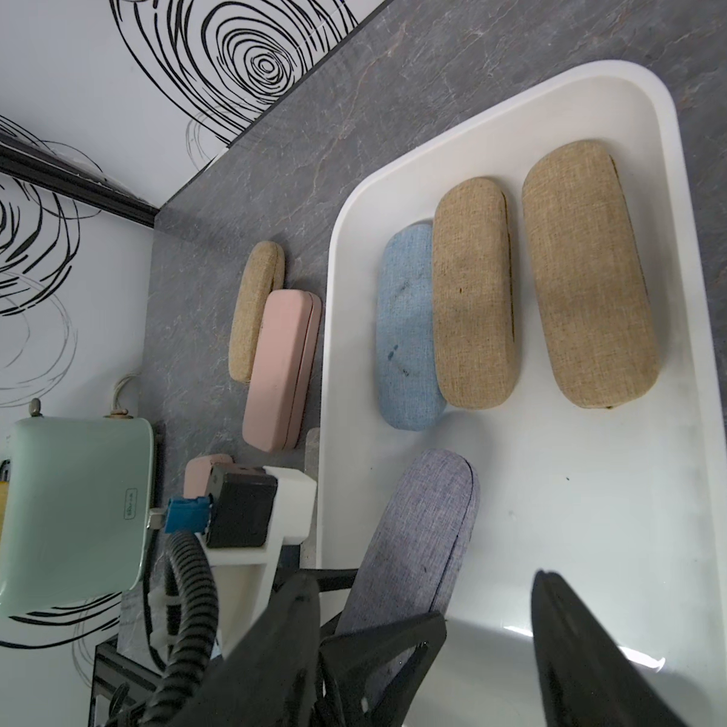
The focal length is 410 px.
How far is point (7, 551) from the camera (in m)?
0.474
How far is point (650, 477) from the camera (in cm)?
23.7
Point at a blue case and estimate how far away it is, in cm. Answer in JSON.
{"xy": [413, 402], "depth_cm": 31.2}
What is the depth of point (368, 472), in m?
0.335
